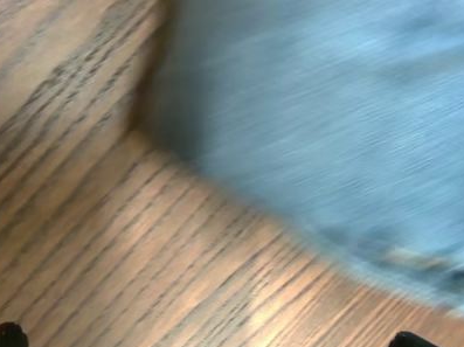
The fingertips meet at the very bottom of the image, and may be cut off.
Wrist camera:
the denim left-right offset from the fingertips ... right 76 millimetres
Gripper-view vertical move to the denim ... up
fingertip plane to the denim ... 100 millimetres
